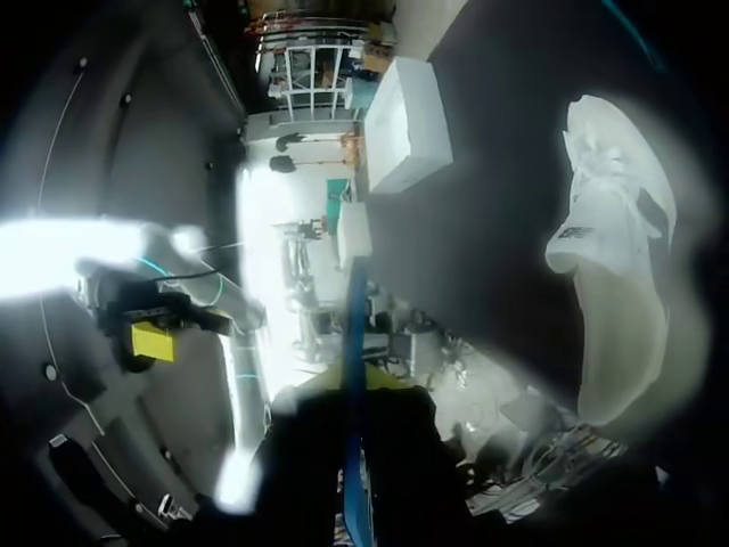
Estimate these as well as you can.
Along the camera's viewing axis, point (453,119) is 0.393 metres out.
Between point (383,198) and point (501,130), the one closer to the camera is point (501,130).
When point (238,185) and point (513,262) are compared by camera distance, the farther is point (238,185).
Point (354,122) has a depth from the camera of 4.510 metres.
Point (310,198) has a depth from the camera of 4.466 metres.
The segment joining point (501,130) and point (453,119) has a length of 0.153 metres.
